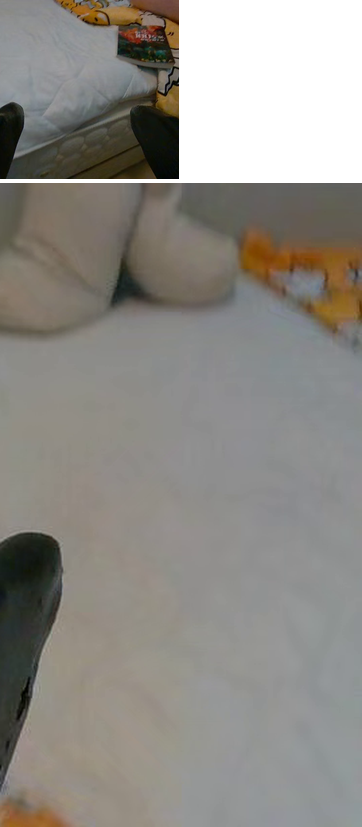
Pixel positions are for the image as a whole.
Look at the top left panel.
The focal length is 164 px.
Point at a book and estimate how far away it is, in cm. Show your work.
Position in the image: (144, 40)
Edges: (117, 45), (169, 47)
Size in pixels = sqrt((169 - 117)^2 + (47 - 45)^2) = 52 px
Physical size ≈ 14.5 cm
Distance = focal length * physical size / size in pixels = 164 * 14.5 / 52 = 45.7 cm
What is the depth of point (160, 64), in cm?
42.1
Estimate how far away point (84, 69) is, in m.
0.395
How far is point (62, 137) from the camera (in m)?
0.345
